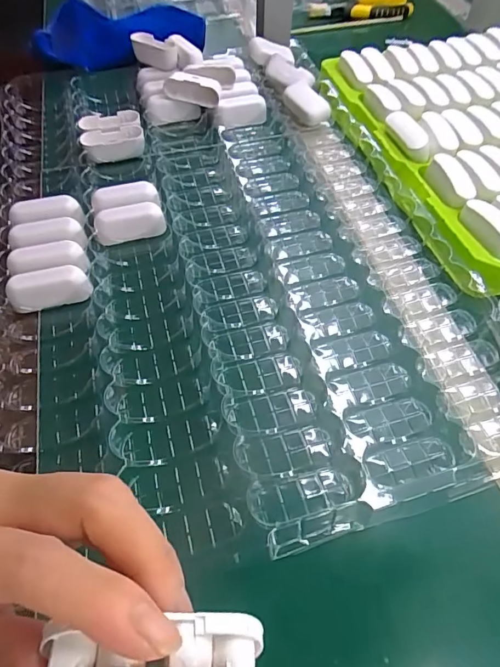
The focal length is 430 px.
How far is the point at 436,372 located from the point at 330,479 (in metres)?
0.121

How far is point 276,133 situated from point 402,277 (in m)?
0.243

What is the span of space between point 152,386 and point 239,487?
99 mm

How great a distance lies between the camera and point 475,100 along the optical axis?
1.642 ft

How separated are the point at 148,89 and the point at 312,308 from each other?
358mm

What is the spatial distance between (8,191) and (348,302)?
0.346 m

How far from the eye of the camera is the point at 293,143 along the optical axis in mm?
489

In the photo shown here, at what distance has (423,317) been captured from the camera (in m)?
0.359

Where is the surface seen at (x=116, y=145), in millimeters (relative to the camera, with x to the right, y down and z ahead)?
(-143, -201, 458)

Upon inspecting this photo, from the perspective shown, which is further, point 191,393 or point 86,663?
point 191,393

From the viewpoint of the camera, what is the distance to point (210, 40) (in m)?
0.703

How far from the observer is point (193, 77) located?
48.9cm

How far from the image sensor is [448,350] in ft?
1.122

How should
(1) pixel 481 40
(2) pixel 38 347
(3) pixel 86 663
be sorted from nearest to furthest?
(3) pixel 86 663 → (2) pixel 38 347 → (1) pixel 481 40

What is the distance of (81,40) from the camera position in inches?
26.49

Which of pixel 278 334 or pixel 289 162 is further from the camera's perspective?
pixel 289 162

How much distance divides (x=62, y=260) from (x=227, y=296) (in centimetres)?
14.4

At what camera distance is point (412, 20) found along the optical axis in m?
0.692

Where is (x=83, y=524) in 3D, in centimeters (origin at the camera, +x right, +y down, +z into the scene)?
(-5.3, 6.1, 13.6)

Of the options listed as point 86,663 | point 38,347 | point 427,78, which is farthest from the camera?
point 427,78

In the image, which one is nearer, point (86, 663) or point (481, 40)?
point (86, 663)

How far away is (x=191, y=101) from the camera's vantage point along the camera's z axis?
0.502 m

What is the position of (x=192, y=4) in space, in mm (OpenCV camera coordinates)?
(-92, -525, 683)
